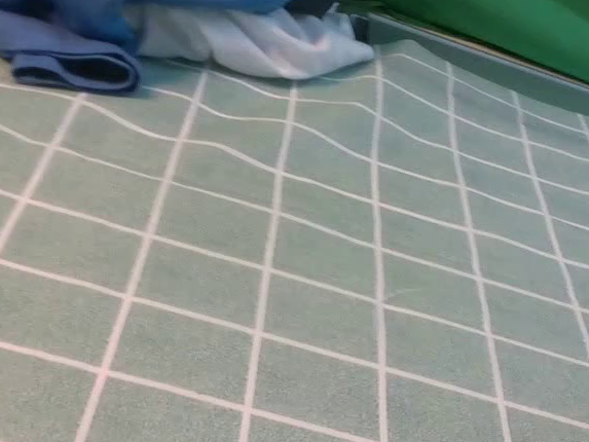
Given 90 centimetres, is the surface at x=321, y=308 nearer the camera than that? yes
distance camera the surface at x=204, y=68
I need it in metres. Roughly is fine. 0.54 metres
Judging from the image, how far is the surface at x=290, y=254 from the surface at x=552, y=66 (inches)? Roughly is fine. 14 inches
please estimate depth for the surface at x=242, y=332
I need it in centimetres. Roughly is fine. 36 centimetres
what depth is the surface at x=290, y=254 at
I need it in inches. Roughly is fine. 16 inches
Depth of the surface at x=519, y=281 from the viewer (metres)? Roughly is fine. 0.44 metres
